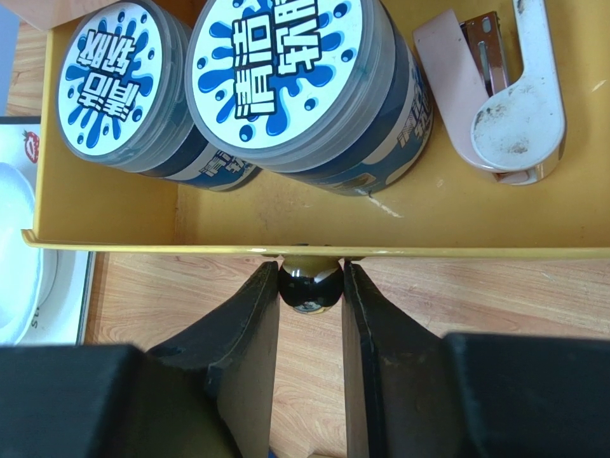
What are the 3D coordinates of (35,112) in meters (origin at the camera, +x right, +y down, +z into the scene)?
(-0.322, -0.139, 0.487)

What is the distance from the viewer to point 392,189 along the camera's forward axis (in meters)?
0.166

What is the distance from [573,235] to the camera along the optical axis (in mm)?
139

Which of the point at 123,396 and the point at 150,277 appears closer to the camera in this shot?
the point at 123,396

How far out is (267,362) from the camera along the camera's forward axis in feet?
0.359

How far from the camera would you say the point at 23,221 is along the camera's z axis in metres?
0.458

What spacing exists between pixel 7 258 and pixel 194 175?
42.5cm

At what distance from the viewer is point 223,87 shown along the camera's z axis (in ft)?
0.392

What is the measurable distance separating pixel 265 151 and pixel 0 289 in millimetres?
502

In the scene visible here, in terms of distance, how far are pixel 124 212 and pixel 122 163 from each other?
48mm

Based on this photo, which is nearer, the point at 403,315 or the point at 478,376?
the point at 478,376

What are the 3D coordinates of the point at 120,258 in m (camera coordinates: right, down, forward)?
(-0.178, 0.028, 0.396)

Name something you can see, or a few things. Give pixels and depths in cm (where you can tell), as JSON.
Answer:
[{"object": "pink-and-white stapler", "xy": [504, 91]}, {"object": "open yellow drawer", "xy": [576, 143], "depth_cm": 14.0}]

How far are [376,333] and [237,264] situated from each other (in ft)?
0.830

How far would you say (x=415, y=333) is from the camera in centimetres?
8.4

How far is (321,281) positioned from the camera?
132 mm

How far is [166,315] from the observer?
361mm

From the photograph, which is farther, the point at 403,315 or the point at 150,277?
the point at 150,277
